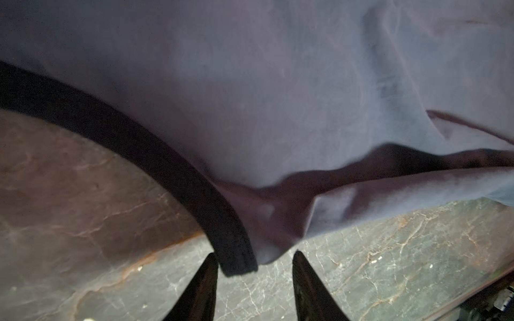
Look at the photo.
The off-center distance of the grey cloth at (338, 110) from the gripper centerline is 0.054 meters right.
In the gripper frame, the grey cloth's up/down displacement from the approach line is 0.061 meters up.
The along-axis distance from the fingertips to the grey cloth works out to 0.055 meters.
